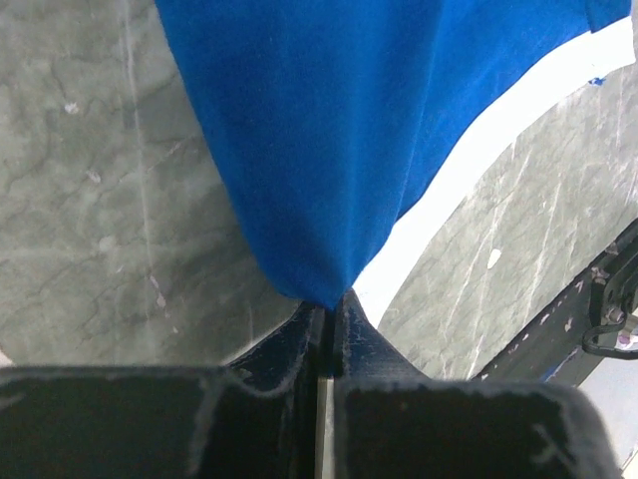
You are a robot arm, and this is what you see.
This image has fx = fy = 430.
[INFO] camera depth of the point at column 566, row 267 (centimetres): 26.1
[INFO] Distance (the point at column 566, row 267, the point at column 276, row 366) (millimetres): 246
